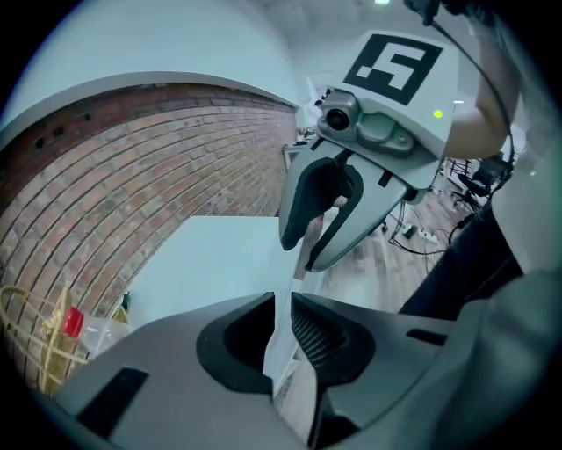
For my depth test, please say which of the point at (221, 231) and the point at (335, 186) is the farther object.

The point at (221, 231).

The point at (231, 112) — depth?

75.3 centimeters.

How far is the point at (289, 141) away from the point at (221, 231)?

210.4 centimeters.

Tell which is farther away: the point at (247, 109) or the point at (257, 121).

The point at (257, 121).

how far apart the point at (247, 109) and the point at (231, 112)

24.2 centimeters.

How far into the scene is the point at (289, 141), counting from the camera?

195.4 centimeters.

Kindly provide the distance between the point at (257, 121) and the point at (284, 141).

80.9 centimeters.

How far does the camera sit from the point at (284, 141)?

178.8 centimeters.

